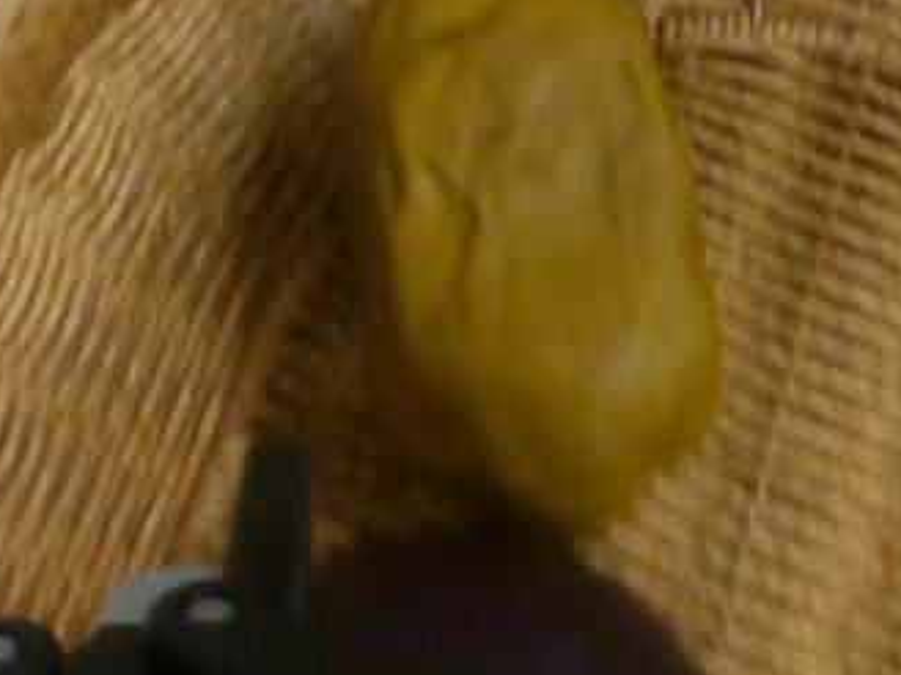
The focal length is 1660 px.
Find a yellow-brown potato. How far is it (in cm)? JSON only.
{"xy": [528, 240], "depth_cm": 23.6}
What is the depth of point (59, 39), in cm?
24.9
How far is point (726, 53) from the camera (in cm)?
30.3
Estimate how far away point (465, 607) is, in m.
0.216
